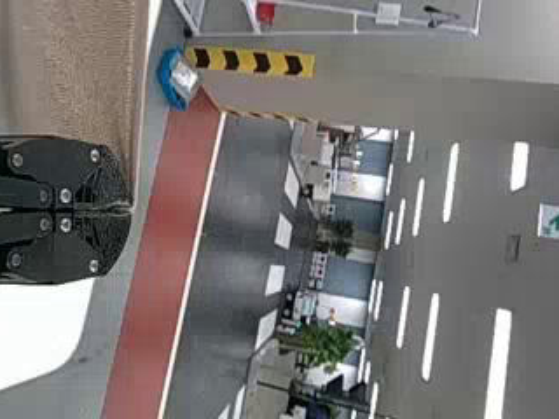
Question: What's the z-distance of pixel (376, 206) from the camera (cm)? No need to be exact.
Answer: around 1462 cm

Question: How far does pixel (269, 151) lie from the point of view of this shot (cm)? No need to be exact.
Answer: around 526 cm

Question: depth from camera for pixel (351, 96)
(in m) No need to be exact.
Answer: around 2.39 m

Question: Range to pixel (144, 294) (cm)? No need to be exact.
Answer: around 236 cm

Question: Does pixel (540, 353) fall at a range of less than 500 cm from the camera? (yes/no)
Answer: yes

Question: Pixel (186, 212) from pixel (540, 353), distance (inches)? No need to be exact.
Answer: around 113 in

